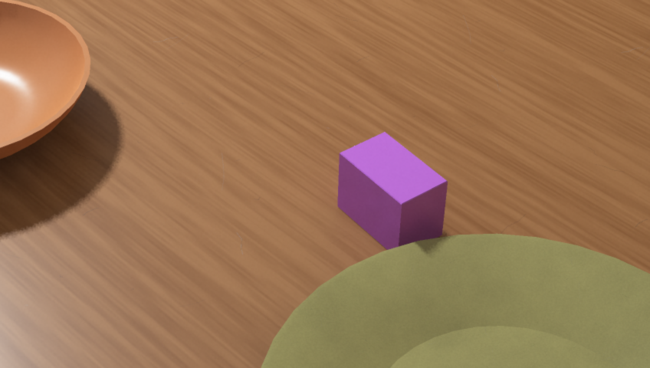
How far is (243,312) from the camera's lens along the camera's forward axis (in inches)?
23.68

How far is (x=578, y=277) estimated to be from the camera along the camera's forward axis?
60.3cm

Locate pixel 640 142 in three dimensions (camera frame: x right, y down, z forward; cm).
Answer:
(17.1, -2.3, 70.5)

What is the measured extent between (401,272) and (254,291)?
2.76 inches

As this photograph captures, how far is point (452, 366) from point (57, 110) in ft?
0.857

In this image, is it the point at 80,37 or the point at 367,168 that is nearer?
the point at 367,168

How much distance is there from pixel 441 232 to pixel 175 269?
13.2cm

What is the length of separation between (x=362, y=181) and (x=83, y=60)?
0.579 ft

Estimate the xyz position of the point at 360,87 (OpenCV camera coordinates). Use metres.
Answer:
(0.020, -0.055, 0.738)

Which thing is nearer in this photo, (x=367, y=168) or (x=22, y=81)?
(x=367, y=168)

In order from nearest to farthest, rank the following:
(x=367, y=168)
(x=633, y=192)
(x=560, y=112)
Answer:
(x=367, y=168) < (x=633, y=192) < (x=560, y=112)

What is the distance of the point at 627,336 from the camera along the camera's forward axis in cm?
58.2

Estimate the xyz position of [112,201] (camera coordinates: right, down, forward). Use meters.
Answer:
(-0.108, 0.009, 0.659)

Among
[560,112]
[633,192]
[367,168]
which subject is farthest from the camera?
[560,112]

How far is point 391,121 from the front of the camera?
71.4 centimetres

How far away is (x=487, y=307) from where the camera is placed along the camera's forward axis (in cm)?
59.7

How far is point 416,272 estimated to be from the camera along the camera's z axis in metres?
0.603

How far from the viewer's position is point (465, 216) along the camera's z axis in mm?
656

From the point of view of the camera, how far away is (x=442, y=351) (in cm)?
58.0

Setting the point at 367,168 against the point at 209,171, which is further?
the point at 209,171

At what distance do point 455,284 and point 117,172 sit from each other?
192mm

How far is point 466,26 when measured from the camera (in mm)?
788

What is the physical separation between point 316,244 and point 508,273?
0.096 metres
